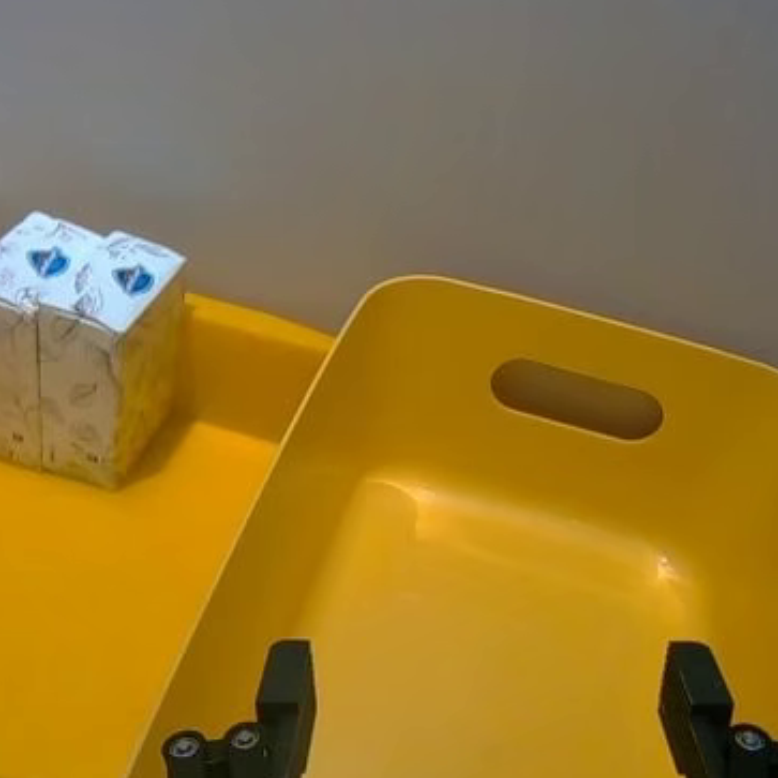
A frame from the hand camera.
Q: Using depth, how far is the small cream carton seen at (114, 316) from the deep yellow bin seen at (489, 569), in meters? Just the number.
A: 0.202
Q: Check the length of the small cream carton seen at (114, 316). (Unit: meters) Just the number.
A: 0.113
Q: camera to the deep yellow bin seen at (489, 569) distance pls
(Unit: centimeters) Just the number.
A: 41.0
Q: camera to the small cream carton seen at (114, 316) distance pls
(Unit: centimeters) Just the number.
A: 32.8
